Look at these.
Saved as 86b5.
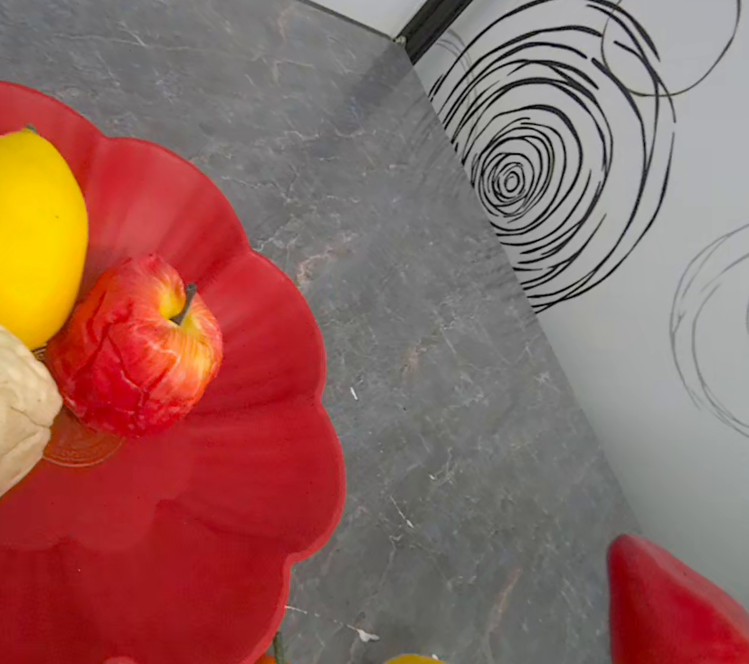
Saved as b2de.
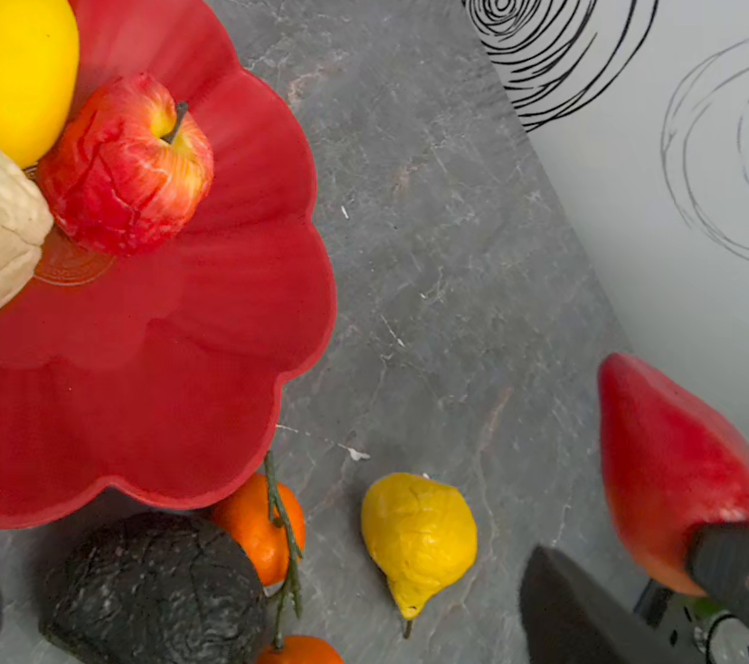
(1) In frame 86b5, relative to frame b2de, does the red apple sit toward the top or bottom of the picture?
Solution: bottom
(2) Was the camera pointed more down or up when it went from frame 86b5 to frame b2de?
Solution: down
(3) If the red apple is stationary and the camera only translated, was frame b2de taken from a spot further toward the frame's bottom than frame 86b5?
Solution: yes
